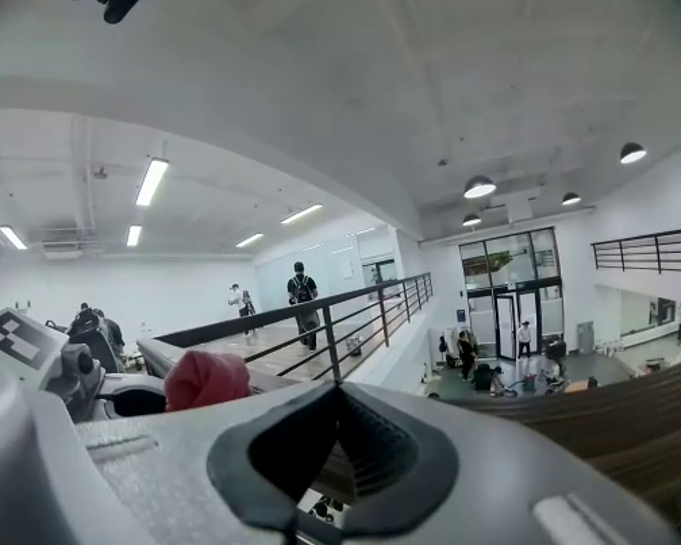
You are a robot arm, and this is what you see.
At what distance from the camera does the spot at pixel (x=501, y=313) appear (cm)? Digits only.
586.3
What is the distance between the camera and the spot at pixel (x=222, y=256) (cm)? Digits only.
615.9
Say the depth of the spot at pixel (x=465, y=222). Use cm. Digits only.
492.5
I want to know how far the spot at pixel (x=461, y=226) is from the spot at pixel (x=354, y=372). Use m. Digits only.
6.299
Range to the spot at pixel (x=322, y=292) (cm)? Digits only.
557.6
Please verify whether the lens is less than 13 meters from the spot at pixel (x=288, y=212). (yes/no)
yes
